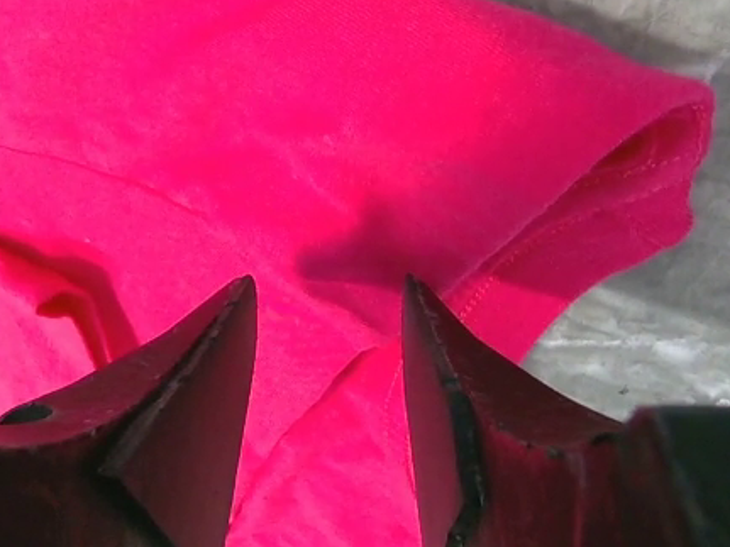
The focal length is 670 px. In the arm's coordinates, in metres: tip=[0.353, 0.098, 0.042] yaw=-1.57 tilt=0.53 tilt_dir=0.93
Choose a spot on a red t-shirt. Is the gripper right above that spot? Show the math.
Red t-shirt: at (90, 100)
Going straight down, the gripper lands at: (361, 250)
Offset right in the image ≈ -0.083 m
Offset up in the image ≈ 0.024 m
Image right, in the arm's axes = (cos(yaw), sin(yaw)) = (cos(-1.57), sin(-1.57)) = (0.001, -1.000)
Image up, in the arm's axes = (-sin(yaw), cos(yaw)) = (1.000, 0.001)
Move = offset right × image right + offset up × image up = -0.083 × (0.001, -1.000) + 0.024 × (1.000, 0.001) = (0.024, 0.083) m
New position = tip + move = (0.353, 0.098) + (0.024, 0.083) = (0.377, 0.181) m
Length of the move = √(0.024² + 0.083²) = 0.086 m
Lined up (within 0.02 m)? 0.086 ≥ 0.02, so no
